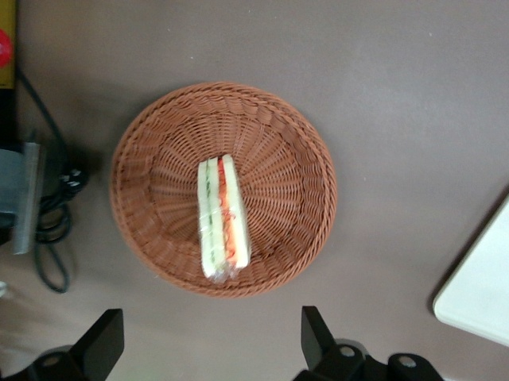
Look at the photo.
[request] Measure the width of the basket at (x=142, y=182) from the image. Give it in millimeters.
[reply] Around 289 mm
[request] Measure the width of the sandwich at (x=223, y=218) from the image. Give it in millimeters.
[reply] Around 57 mm
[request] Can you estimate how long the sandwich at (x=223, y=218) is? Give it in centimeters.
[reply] Around 15.2 cm
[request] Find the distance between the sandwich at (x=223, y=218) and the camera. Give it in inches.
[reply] Around 14.3 in
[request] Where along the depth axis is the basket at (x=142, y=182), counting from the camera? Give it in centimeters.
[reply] Around 42.2 cm
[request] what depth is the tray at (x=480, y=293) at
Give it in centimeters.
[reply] Around 48.8 cm
